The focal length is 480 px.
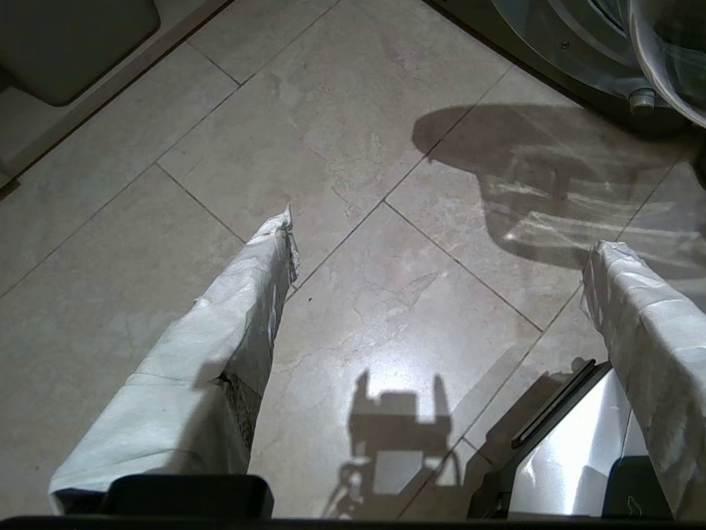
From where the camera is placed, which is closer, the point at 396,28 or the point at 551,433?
the point at 551,433

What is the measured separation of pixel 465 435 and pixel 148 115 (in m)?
0.775

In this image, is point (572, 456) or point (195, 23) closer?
point (572, 456)

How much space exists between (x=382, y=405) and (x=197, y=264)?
0.379 m

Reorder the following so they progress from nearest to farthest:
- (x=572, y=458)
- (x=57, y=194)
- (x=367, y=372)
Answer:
(x=572, y=458) < (x=367, y=372) < (x=57, y=194)

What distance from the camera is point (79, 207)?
0.858m

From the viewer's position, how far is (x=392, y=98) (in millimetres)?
881

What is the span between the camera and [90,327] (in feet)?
2.650

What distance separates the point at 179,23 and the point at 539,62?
2.146 feet

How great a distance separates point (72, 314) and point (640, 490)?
836mm

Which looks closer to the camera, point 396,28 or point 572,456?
point 572,456

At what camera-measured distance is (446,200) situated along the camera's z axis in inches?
32.30

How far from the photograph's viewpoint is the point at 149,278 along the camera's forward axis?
2.683 ft

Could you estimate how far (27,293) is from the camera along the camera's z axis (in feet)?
2.730

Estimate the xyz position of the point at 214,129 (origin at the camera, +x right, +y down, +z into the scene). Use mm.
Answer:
(-246, -243, 885)

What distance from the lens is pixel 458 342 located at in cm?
75.3

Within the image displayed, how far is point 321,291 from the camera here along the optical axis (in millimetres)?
793

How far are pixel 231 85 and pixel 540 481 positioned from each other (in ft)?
2.684

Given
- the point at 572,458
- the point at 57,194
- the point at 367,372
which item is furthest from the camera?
the point at 57,194

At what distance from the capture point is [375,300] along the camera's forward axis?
2.566 ft

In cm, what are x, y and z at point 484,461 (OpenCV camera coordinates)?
(19.8, 29.6, 70.3)

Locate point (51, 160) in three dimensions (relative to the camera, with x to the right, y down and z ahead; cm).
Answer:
(-52.2, -18.2, 88.4)

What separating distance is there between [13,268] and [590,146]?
1.010 meters
